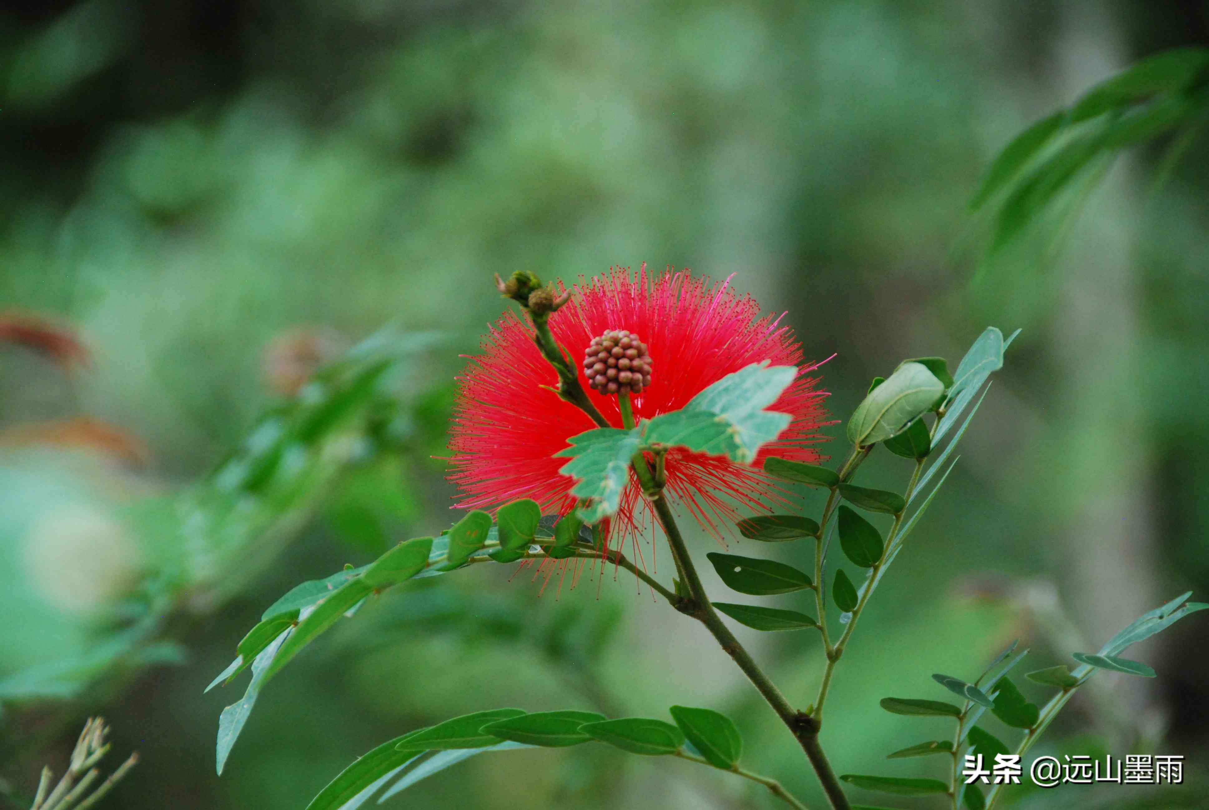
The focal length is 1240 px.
Distance of the elongated green leaf at (441, 764) from the lens?
22.0 centimetres
How far away does the small oval leaflet at (637, 735) sit from the point where this was shot?
21.8 centimetres
How far is the red powder puff flower at (682, 369) from the small oval leaflet at (637, 735)?
6.7 centimetres
Say whether the red powder puff flower at (682, 369) is located less than 10 centimetres from the camera that shot this. Reply YES or NO.
NO
Looking at this photo, what's the depth of pixel (32, 573)?
34.9 centimetres
